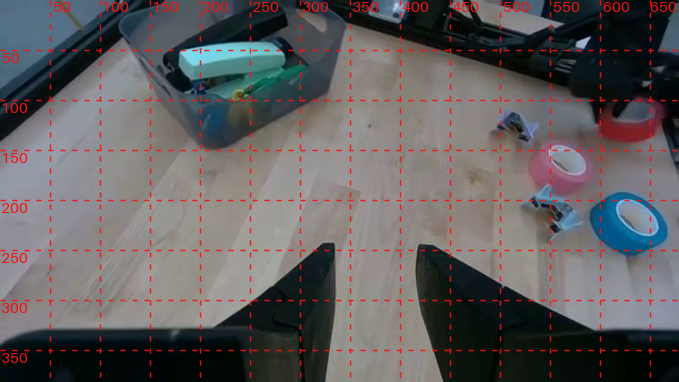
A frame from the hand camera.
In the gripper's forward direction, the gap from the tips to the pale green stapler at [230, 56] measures 11 inches.
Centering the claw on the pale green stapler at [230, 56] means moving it 5 inches left and 3 inches up.
